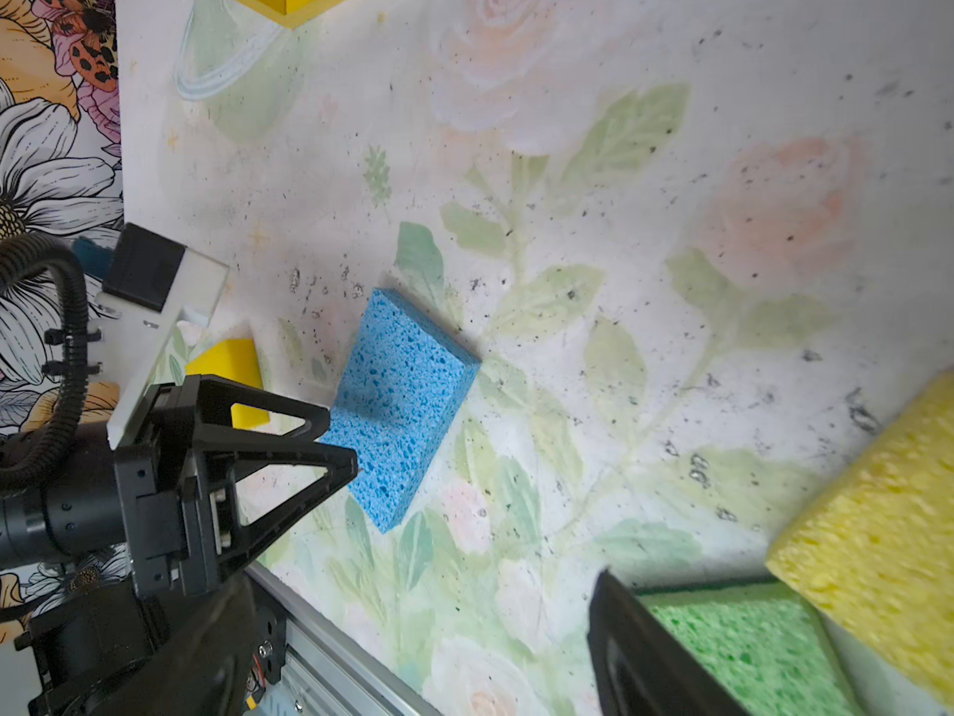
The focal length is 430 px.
The gap between the jaw tips and the blue sponge at pixel 408,377 is about 0.153 m.
Before approaching the green sponge at pixel 753,633, the arm must first move 0.116 m to the right and 0.061 m down.
The left/right gap between the gripper fingers and the yellow sponge at pixel 918,552 measures 0.146 m to the right.
The camera sees the yellow sponge at pixel 918,552 at a depth of 0.125 m.
The remaining forward travel before the fingers are even with the green sponge at pixel 753,633 is 0.029 m.
